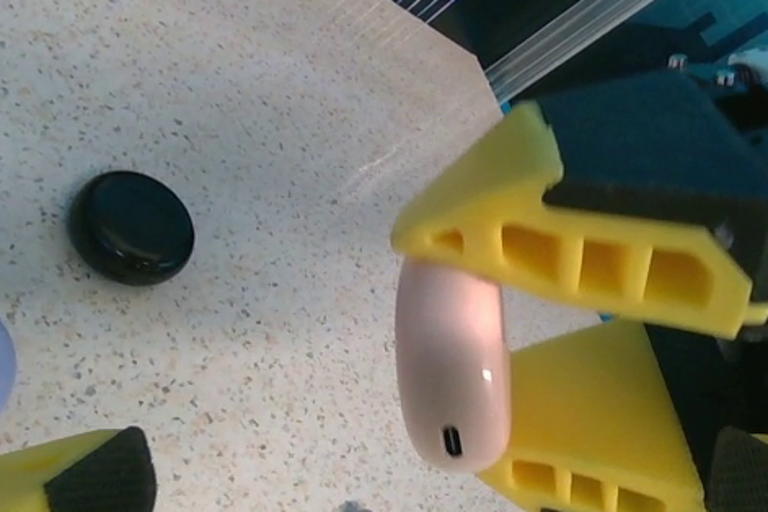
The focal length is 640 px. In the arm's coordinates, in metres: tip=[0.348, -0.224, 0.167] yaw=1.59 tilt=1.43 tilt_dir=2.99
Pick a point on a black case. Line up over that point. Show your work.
Black case: pixel (132, 227)
Where the gripper would land: below the picture
Error right in the picture ~ -0.024 m
Error up in the picture ~ 0.137 m
Picture right, in the arm's axes = (cos(yaw), sin(yaw)) = (cos(1.59), sin(1.59)) = (-0.019, 1.000)
Picture up, in the arm's axes = (-sin(yaw), cos(yaw)) = (-1.000, -0.019)
Move = error right * picture right + error up * picture up = -0.024 * (-0.019, 1.000) + 0.137 * (-1.000, -0.019) = (-0.137, -0.027) m
Goal = tip + move = (0.348, -0.224) + (-0.137, -0.027) = (0.211, -0.251) m
Length of the move = sqrt((-0.137)**2 + (-0.027)**2) = 0.140 m
Lined up before the move (within 0.02 m)? 0.140 >= 0.02, so no
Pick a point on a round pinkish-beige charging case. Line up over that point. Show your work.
Round pinkish-beige charging case: pixel (452, 369)
Where the gripper would land: below the picture
Error right in the picture ~ 0.006 m
Error up in the picture ~ 0.023 m
Picture right, in the arm's axes = (cos(yaw), sin(yaw)) = (cos(1.59), sin(1.59)) = (-0.019, 1.000)
Picture up, in the arm's axes = (-sin(yaw), cos(yaw)) = (-1.000, -0.019)
Move = error right * picture right + error up * picture up = 0.006 * (-0.019, 1.000) + 0.023 * (-1.000, -0.019) = (-0.023, 0.006) m
Goal = tip + move = (0.348, -0.224) + (-0.023, 0.006) = (0.325, -0.218) m
Length of the move = sqrt((-0.023)**2 + 0.006**2) = 0.024 m
Lined up before the move (within 0.02 m)? 0.024 >= 0.02, so no
